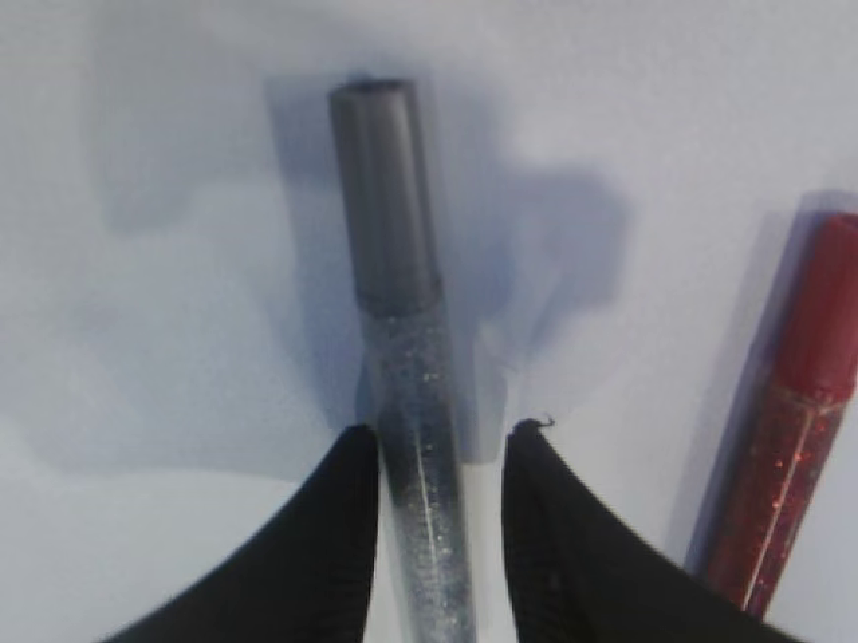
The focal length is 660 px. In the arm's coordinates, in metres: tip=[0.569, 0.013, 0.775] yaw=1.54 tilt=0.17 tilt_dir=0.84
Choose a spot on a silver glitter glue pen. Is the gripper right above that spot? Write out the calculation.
Silver glitter glue pen: pixel (373, 113)
Going straight down, the gripper lands at: (440, 473)
Error right in the picture ≈ -0.010 m
Error up in the picture ≈ 0.064 m
Picture right, in the arm's axes = (cos(yaw), sin(yaw)) = (cos(1.54), sin(1.54)) = (0.031, 1.000)
Picture up, in the arm's axes = (-sin(yaw), cos(yaw)) = (-1.000, 0.031)
Move = error right × picture right + error up × picture up = -0.010 × (0.031, 1.000) + 0.064 × (-1.000, 0.031) = (-0.064, -0.008) m
New position = tip + move = (0.569, 0.013) + (-0.064, -0.008) = (0.505, 0.005) m
Distance to move = √((-0.064)² + (-0.008)²) = 0.064 m
Lined up (within 0.02 m)? 0.064 ≥ 0.02, so no
